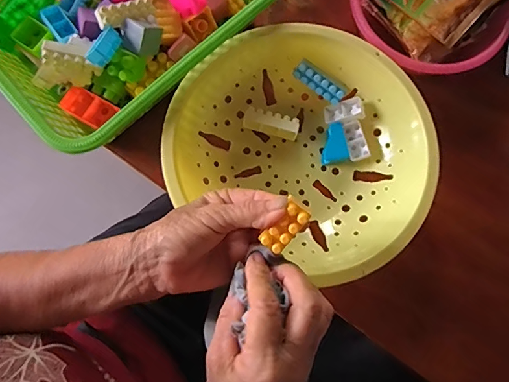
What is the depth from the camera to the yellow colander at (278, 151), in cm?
42.1
